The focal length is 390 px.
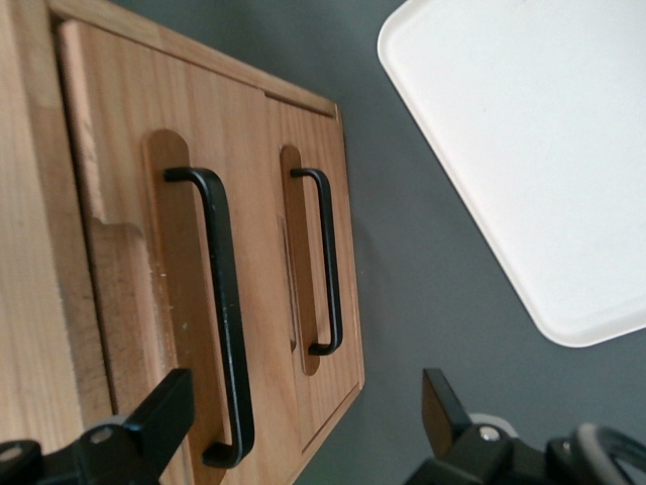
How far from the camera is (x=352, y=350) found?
462mm

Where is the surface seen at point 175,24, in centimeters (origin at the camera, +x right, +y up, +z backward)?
(-21.5, 30.6, -54.1)

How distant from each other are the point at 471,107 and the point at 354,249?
0.20 meters

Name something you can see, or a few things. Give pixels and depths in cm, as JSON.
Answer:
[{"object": "bottom handle", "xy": [327, 263], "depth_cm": 33.9}]

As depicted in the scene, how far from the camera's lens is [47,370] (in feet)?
0.58

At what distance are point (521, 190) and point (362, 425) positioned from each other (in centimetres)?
34.8

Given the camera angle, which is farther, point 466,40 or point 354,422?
point 354,422

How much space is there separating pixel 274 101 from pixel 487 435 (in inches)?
11.68

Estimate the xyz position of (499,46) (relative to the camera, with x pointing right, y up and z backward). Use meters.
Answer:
(0.166, 0.190, -0.373)

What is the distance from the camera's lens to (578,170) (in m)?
0.36

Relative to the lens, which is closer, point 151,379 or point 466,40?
point 151,379

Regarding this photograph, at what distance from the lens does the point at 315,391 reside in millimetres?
372

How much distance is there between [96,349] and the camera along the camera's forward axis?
7.02 inches

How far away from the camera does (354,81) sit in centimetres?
44.2

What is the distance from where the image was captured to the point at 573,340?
0.38 metres

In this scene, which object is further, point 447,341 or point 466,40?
point 447,341

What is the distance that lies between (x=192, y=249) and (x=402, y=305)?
298mm

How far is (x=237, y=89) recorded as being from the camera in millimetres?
274
